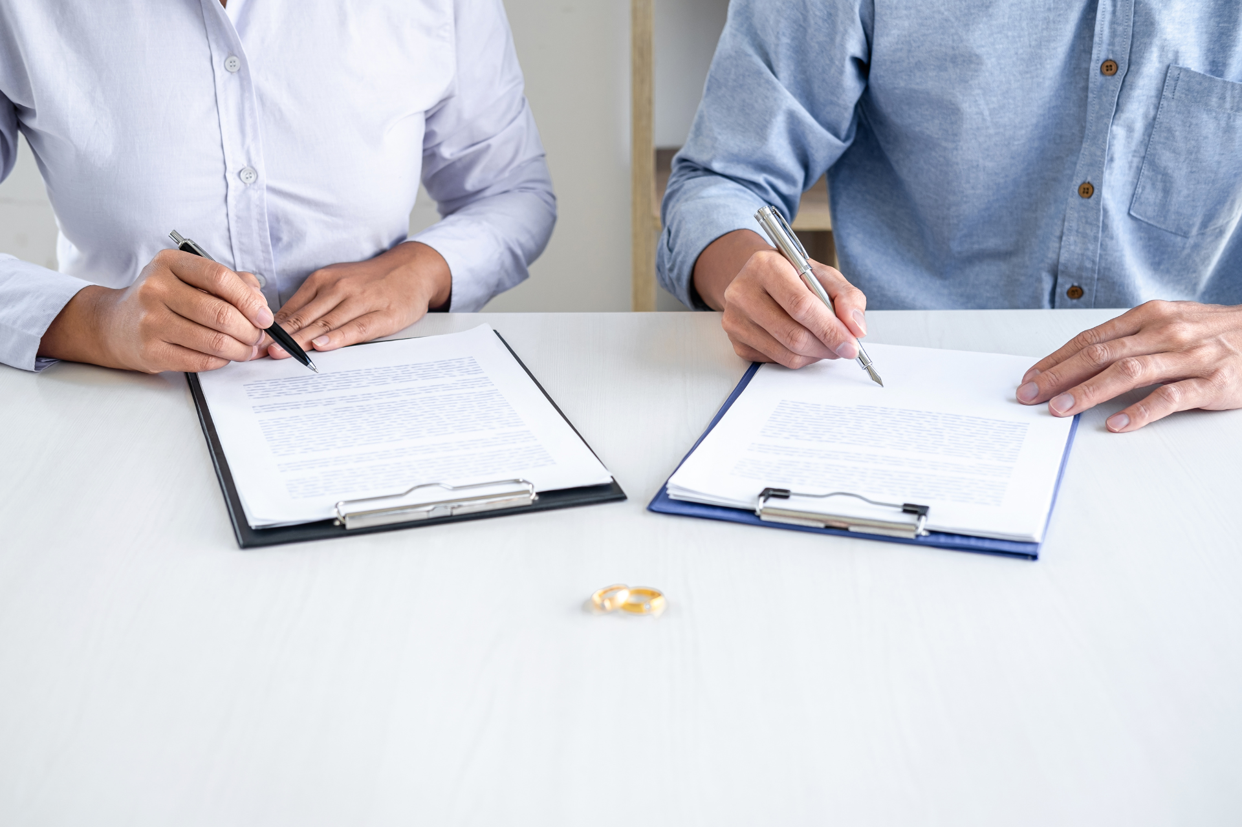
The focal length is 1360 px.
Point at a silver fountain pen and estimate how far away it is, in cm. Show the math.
Position in the image: (804, 268)
Opposite edges: (762, 207), (882, 386)
Size in the image = sqrt((882 - 762)^2 + (386 - 207)^2) = 216 px
Actual size: about 14.9 cm
Depth = focal length * actual size / size in the image = 1360 * 14.9 / 216 = 93.8 cm
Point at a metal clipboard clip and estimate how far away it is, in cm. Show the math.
Position in the image: (437, 507)
Opposite edges: (338, 516), (534, 489)
Size in the image = sqrt((534 - 338)^2 + (516 - 489)^2) = 198 px
Actual size: about 11.1 cm
Depth = focal length * actual size / size in the image = 1360 * 11.1 / 198 = 76.2 cm
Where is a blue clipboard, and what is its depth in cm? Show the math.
Position in the image: (927, 540)
Opposite edges: (666, 484), (1046, 529)
Size in the image = sqrt((1046 - 666)^2 + (529 - 484)^2) = 383 px
Actual size: about 20.7 cm
Depth = focal length * actual size / size in the image = 1360 * 20.7 / 383 = 73.5 cm
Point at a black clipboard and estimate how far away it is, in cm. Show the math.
Position in the image: (341, 531)
Opposite edges: (222, 491), (618, 487)
Size in the image = sqrt((618 - 222)^2 + (491 - 487)^2) = 396 px
Actual size: about 22.5 cm
Depth = focal length * actual size / size in the image = 1360 * 22.5 / 396 = 77.3 cm
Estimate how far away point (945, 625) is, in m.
0.68
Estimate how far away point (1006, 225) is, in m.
1.21
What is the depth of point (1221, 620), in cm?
67.8
